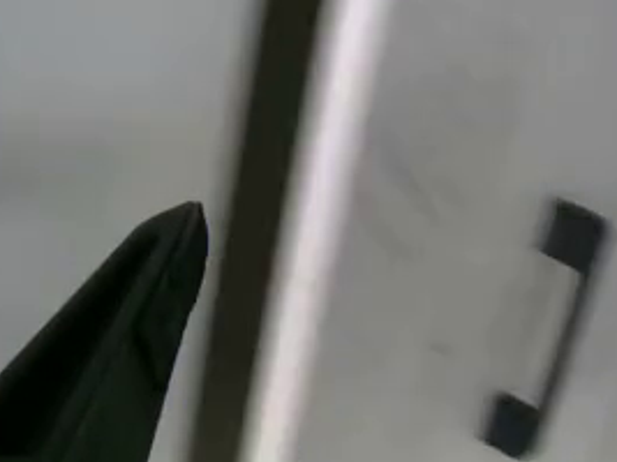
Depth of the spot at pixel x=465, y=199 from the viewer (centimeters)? 29.5cm
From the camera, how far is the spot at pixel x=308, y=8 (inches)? 9.2in
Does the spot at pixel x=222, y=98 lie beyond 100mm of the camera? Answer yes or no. Yes
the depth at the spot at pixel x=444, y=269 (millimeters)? 302mm
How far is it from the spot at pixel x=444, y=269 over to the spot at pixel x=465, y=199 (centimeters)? 3.0cm
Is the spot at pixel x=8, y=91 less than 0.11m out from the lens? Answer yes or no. No
